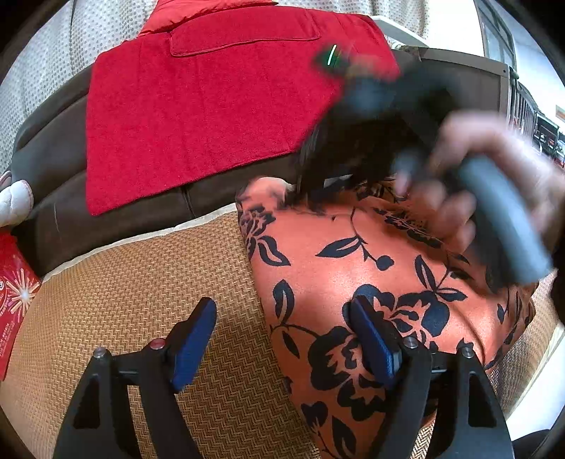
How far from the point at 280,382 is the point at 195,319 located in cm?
11.0

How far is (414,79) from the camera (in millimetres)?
92

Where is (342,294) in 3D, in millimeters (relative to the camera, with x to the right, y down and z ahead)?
(36, 31, 124)

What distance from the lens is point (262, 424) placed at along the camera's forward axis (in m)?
0.126

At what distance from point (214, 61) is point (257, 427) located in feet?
1.985

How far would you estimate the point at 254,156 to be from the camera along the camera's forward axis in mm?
398

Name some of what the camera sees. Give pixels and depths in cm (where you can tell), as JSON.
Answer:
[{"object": "woven straw mat", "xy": [141, 282], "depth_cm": 24.8}, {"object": "red towel", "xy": [197, 117], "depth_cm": 36.1}, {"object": "red packet", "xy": [13, 293]}]

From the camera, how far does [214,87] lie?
0.356 meters

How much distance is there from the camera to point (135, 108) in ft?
1.061

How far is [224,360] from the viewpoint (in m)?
0.173

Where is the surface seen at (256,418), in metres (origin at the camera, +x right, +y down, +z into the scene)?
(-0.020, 0.142, 0.131)

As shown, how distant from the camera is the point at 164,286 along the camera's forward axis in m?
0.242

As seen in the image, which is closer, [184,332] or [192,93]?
[184,332]

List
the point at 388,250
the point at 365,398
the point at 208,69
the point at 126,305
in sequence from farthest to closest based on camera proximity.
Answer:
the point at 208,69
the point at 126,305
the point at 388,250
the point at 365,398

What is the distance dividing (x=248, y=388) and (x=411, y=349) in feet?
0.464

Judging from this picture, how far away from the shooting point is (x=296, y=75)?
38.3 cm

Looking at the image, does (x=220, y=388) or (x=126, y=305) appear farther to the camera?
(x=126, y=305)
